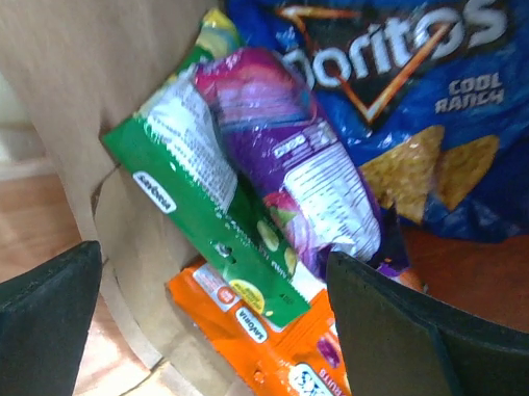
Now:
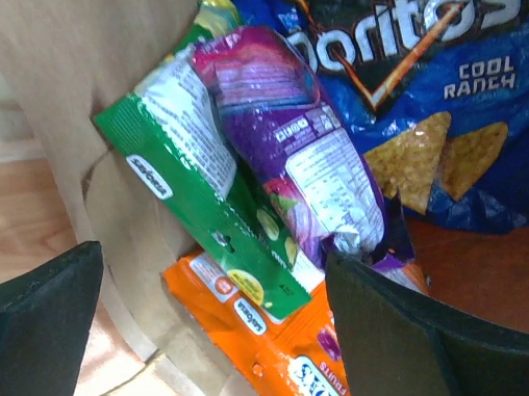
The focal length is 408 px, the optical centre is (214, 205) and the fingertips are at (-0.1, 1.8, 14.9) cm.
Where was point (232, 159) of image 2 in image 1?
[232, 173]
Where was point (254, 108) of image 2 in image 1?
[254, 126]
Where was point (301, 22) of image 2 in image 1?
[298, 40]
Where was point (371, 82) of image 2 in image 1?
[366, 97]
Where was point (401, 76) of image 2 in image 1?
[394, 92]
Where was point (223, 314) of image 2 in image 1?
[225, 323]
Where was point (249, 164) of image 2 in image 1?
[249, 179]
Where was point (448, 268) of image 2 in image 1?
[444, 276]
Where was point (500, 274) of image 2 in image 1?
[495, 282]
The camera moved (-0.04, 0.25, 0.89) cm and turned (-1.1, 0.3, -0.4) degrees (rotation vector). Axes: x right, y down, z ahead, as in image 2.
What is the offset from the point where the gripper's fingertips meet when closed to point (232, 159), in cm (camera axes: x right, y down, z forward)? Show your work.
Match in image 1: (232, 173)
Lens distortion: small
With the camera's turn undone = (232, 173) rotated by (1.1, -0.3, 0.4) degrees = (230, 165)
Shift in y = 165 - 159 = 6 px, too small to triangulate
Depth ≈ 18.7 cm
Right of the camera = (x - centre x) * depth / focal length = (232 - 214) * 18.7 / 408 = 0.8 cm
Down from the camera = (y - centre y) * depth / focal length = (159 - 205) * 18.7 / 408 = -2.1 cm
Offset = (right, down, depth) - fingertips = (0.8, -2.1, 18.7) - (-0.1, 1.8, 14.9) = (0.9, -3.9, 3.8) cm
Between the fingers? no
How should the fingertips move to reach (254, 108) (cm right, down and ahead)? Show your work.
Match in image 1: (254, 126)
Lens distortion: small
With the camera's turn undone = (254, 126) rotated by (1.1, -0.3, 0.4) degrees = (253, 118)
Shift in y = 118 - 108 = 10 px
Pixels from centre = 118 - 205 = -87 px
Depth = (focal length * move down - pixels from centre * move ahead) / shift = (408 * 0.25 - (-87) * 0.89) / 10 = (102 - (-77.43)) / 10 = 179.43 / 10 = 17.9 cm
Right of the camera = (x - centre x) * depth / focal length = (254 - 214) * 17.9 / 408 = 1.8 cm
Down from the camera = (y - centre y) * depth / focal length = (108 - 205) * 17.9 / 408 = -4.3 cm
Offset = (right, down, depth) - fingertips = (1.8, -4.3, 17.9) - (-0.1, 1.8, 14.9) = (1.9, -6.1, 3.0) cm
Between the fingers? no
